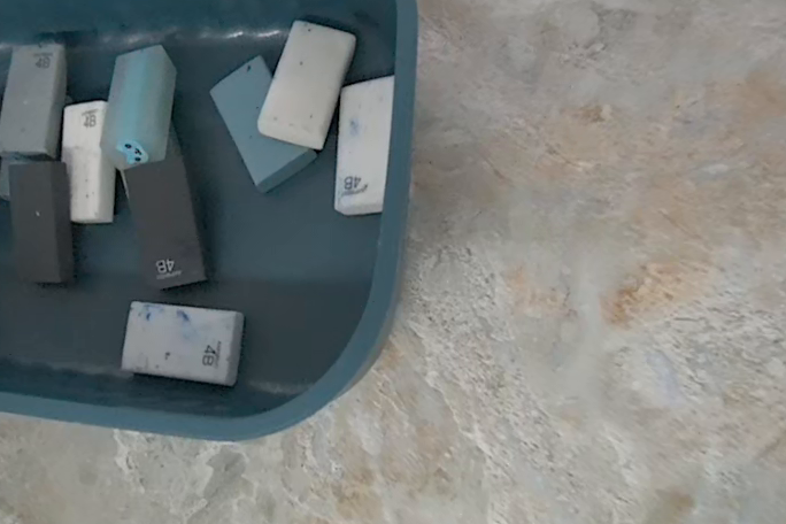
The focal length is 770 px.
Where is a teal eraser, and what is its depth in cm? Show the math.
Location: (275, 158)
Edge pixels: (232, 73), (290, 178)
Apparent span = √((290 − 232)² + (178 − 73)²) = 120 px
Actual span ≈ 4.7 cm
Depth = focal length × actual span / apparent span = 770 × 4.7 / 120 = 30.2 cm
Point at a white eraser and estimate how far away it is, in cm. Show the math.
Location: (314, 62)
Edge pixels: (287, 142), (324, 27)
Apparent span = √((324 − 287)² + (142 − 27)²) = 121 px
Actual span ≈ 4.5 cm
Depth = focal length × actual span / apparent span = 770 × 4.5 / 121 = 28.6 cm
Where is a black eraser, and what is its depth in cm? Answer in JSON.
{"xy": [38, 177], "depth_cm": 30.4}
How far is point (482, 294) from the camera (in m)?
0.266
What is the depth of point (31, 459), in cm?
30.8
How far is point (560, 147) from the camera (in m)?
0.268
